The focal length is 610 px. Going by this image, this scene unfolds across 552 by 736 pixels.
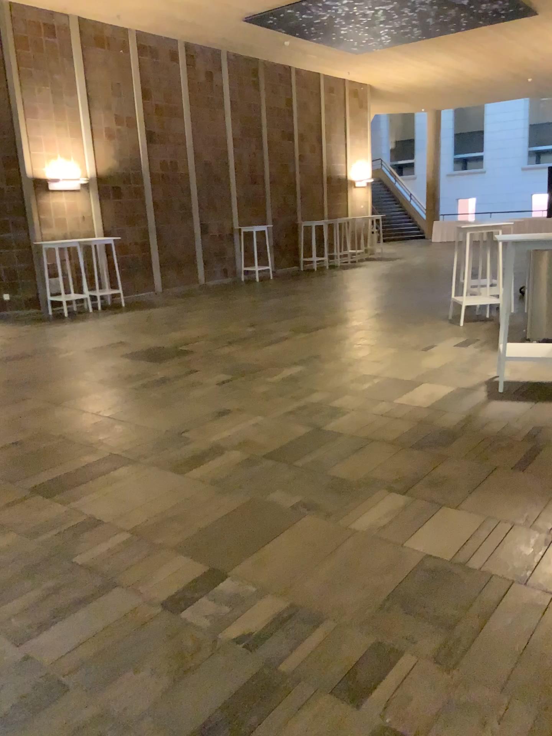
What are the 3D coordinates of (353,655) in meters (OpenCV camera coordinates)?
(0.27, 1.01, 2.09)

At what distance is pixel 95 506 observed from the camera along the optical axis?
329cm

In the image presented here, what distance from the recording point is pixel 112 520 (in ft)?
10.2

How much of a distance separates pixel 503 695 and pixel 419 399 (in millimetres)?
2960

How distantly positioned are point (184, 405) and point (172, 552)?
2.14 m

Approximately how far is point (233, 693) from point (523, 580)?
1.23 m

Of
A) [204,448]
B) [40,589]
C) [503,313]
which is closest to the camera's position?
[40,589]

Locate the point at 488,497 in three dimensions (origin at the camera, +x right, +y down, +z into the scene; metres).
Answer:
(1.09, 0.70, 3.12)

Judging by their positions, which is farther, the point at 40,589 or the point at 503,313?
the point at 503,313

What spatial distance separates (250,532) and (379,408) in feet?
6.39

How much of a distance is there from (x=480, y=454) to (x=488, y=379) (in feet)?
4.76

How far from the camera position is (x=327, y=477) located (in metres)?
3.49

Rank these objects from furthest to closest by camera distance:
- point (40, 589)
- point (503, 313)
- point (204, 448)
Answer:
1. point (503, 313)
2. point (204, 448)
3. point (40, 589)

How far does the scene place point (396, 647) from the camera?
2117 mm

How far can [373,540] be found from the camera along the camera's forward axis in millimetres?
2801

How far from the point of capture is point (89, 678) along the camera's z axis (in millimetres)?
2047

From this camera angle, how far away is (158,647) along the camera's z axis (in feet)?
7.13

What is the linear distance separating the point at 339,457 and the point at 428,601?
1460mm

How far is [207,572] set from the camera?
8.59ft

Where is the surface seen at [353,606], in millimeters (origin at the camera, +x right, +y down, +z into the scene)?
(301, 943, 2340)

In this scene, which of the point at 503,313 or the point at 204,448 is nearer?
the point at 204,448

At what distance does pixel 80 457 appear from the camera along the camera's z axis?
3965mm
